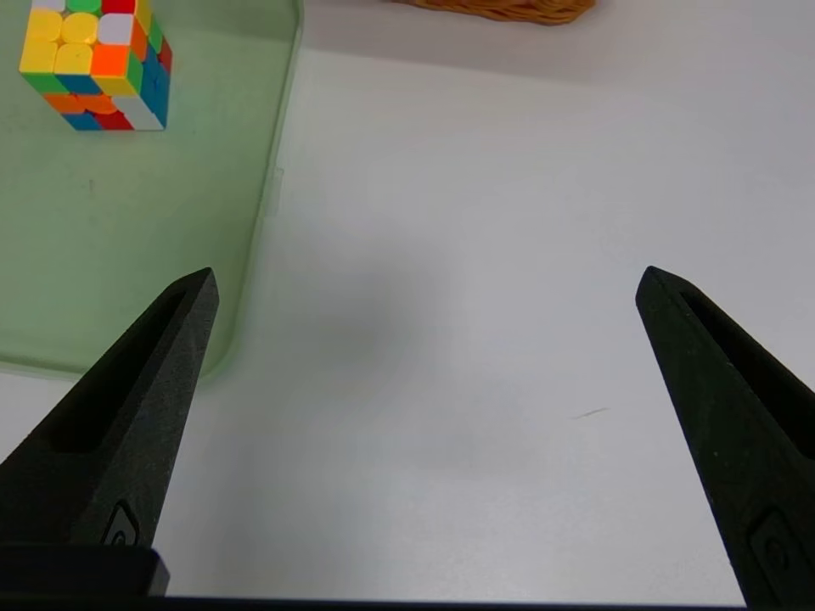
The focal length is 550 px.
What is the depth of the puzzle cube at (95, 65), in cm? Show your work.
Physical size ≈ 8.2 cm
Edges: (19, 65), (171, 65)
Apparent size = 171 − 19 = 152 px
Depth = focal length × physical size ÷ apparent size = 550 × 8.2 ÷ 152 = 29.7 cm
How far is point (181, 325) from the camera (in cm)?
10.8
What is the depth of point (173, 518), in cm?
28.7
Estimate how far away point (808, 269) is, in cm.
32.6
